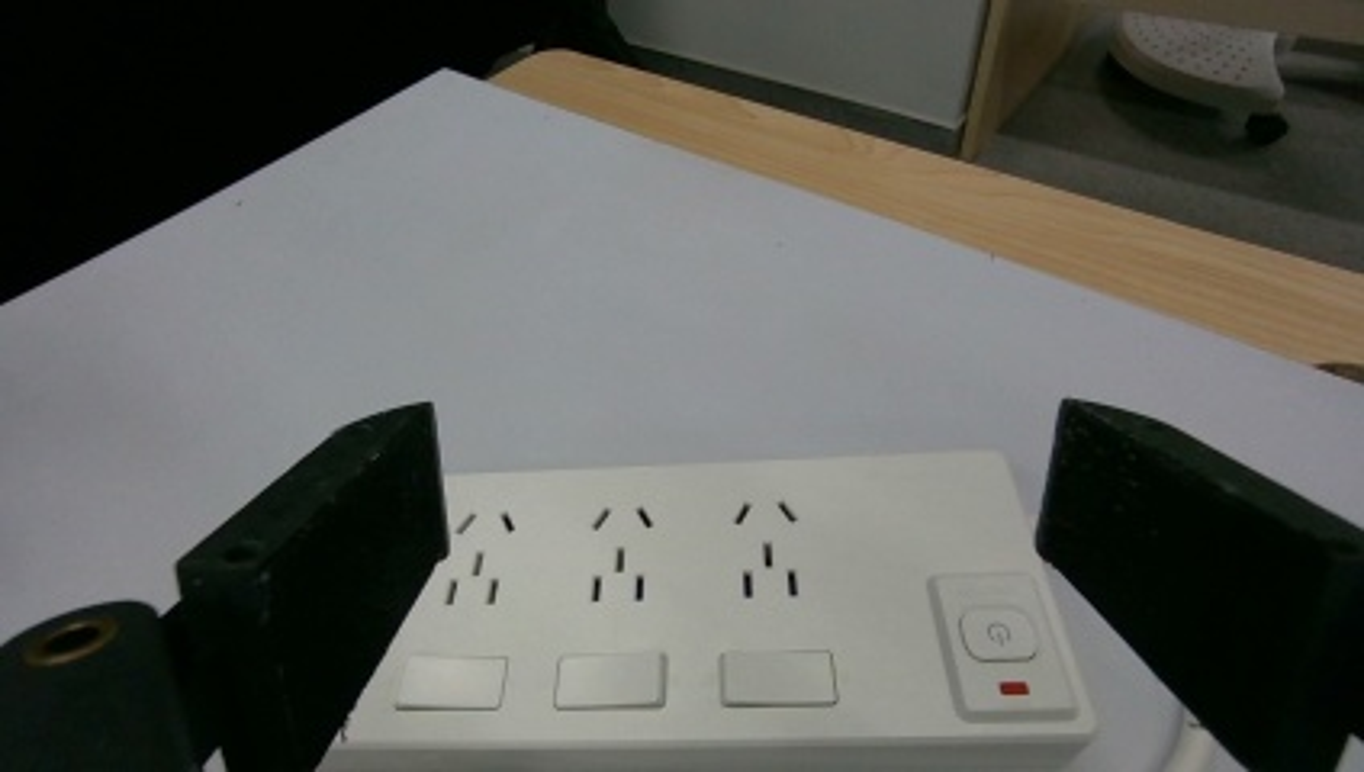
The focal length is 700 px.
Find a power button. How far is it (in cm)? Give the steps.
Pixel: (998, 635)
Endpoints: (960, 633), (1034, 633)
Apparent size = 1034 - 960 = 74 px
Real size ≈ 1.9 cm
Depth = focal length · real size / apparent size = 700 · 1.9 / 74 = 18.0 cm
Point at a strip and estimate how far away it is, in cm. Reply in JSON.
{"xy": [722, 596], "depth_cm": 19.8}
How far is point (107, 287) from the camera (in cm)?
36.8
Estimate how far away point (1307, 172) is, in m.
1.270
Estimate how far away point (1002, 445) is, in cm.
24.9
